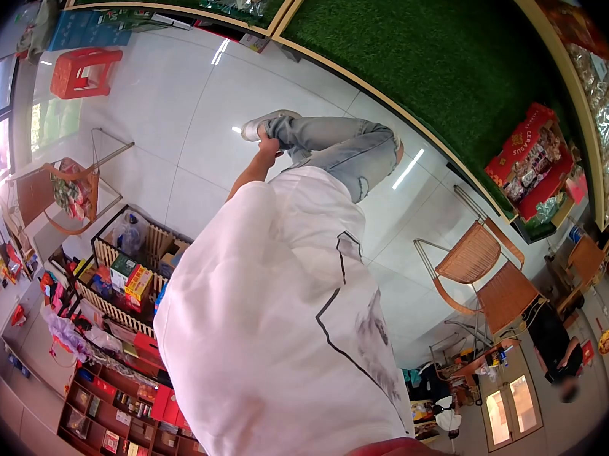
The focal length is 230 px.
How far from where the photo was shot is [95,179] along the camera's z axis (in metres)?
0.96

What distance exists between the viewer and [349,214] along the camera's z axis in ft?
1.59

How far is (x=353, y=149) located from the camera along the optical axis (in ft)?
1.78

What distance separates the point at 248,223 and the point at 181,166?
1409 mm

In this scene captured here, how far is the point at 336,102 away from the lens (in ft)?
3.67

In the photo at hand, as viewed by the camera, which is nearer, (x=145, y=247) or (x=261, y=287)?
(x=261, y=287)

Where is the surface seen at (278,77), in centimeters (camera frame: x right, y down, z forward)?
(-13.7, -79.7, 104.4)

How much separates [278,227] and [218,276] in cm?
23.1

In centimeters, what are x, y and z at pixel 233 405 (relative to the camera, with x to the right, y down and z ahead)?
(-4.5, 11.5, 11.3)

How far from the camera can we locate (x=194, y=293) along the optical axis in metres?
0.15

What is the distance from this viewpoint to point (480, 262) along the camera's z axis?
120.8cm

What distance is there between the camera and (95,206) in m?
1.07

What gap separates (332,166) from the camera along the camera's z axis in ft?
1.63

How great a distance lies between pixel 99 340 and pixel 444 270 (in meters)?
2.81

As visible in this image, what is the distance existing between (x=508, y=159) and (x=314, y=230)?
0.79 meters

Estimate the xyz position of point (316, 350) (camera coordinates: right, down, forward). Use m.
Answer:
(0.010, 0.100, 0.171)

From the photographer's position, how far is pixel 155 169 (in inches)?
54.57

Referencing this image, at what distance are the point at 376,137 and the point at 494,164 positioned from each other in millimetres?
513

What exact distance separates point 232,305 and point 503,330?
162.2 centimetres
